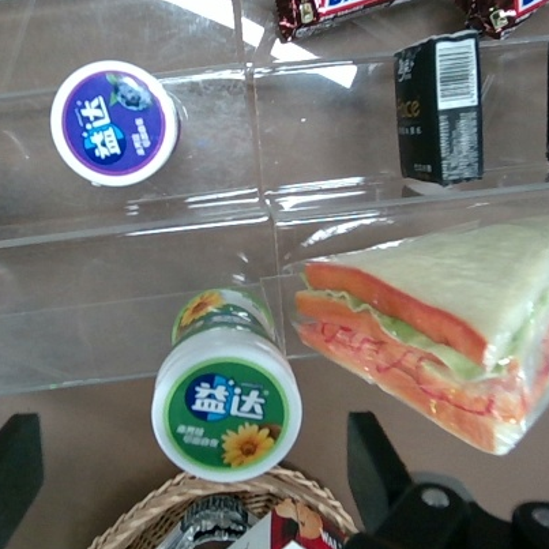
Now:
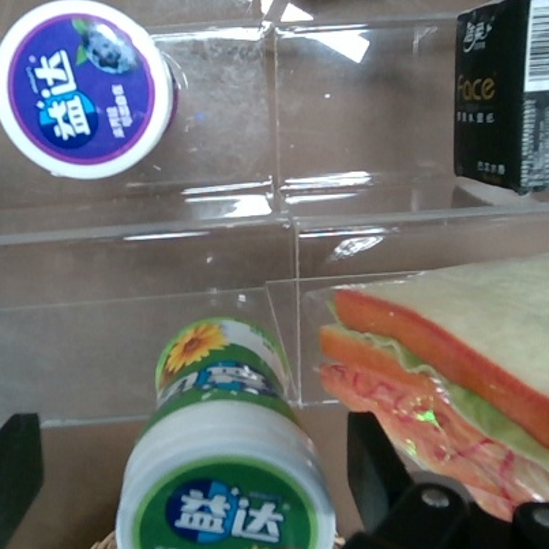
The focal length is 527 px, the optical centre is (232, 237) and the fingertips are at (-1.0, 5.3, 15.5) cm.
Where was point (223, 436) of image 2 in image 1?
[221, 345]
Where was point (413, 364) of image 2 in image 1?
[357, 305]
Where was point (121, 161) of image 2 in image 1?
[143, 172]
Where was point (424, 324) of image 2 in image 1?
[363, 276]
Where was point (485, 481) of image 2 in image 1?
[411, 382]
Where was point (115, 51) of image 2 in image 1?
[136, 94]
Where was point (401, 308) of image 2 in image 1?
[348, 267]
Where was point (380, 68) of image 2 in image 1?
[339, 96]
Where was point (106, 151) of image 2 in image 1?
[132, 165]
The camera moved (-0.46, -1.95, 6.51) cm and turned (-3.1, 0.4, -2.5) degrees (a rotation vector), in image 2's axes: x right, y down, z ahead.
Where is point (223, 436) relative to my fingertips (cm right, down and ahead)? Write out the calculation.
Match in image 1: (221, 345)
Lens distortion: small
Corrected for the turn = (221, 345) rotated by (3.1, -0.4, 2.5) degrees = (213, 315)
Disparity in y = 315 - 436 = -121 px
Pixels from centre = 315 - 237 = 78 px
Depth = (focal length * move down - pixels from centre * move ahead) / disparity = (527 * (-1.95) - 78 * 6.51) / (-121) = (-1027.65 - 507.78) / (-121) = -1535.43 / (-121) = 12.7 cm
Right of the camera = (x - centre x) * depth / focal length = (223 - 232) * 12.7 / 527 = -0.2 cm
Down from the camera = (y - centre y) * depth / focal length = (436 - 237) * 12.7 / 527 = 4.8 cm
From the fingertips = (right, down, depth) - fingertips = (-0.2, 4.8, 12.7) - (-1.0, 5.3, 15.5) = (0.8, -0.5, -2.8) cm
Between the fingers? maybe
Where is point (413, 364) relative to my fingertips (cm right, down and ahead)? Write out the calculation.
Match in image 1: (357, 305)
Lens distortion: small
Corrected for the turn = (357, 305) rotated by (3.1, -0.4, 2.5) degrees = (350, 281)
Disparity in y = 281 - 364 = -83 px
Pixels from centre = 281 - 237 = 44 px
Depth = (focal length * move down - pixels from centre * move ahead) / disparity = (527 * (-1.95) - 44 * 6.51) / (-83) = (-1027.65 - 286.44) / (-83) = -1314.09 / (-83) = 15.8 cm
Right of the camera = (x - centre x) * depth / focal length = (413 - 232) * 15.8 / 527 = 5.4 cm
Down from the camera = (y - centre y) * depth / focal length = (364 - 237) * 15.8 / 527 = 3.8 cm
From the fingertips = (right, down, depth) - fingertips = (5.4, 3.8, 15.8) - (-1.0, 5.3, 15.5) = (6.4, -1.5, 0.3) cm
Between the fingers? no
